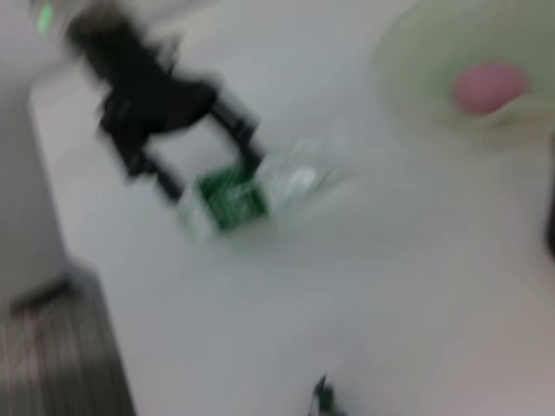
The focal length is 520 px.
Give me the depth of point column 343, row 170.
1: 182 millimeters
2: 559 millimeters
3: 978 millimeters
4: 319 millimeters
2: 559 millimeters

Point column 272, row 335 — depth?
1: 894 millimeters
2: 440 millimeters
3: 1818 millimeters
2: 440 millimeters

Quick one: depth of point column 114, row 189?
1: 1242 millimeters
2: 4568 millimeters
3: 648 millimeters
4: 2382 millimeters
3: 648 millimeters

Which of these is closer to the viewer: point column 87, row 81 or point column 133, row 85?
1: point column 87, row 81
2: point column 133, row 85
2: point column 133, row 85

